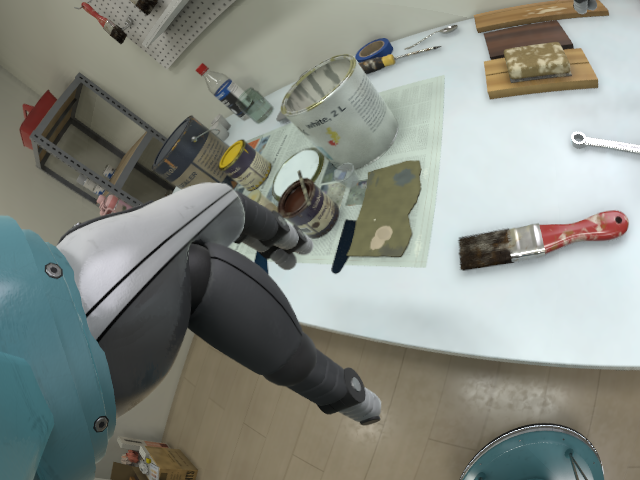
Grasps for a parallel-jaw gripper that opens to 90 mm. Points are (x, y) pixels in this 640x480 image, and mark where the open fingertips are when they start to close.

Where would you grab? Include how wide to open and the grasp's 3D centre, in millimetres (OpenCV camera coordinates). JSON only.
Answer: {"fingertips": [[539, 217], [550, 265]], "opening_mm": 56, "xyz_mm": [233, 1, 256]}

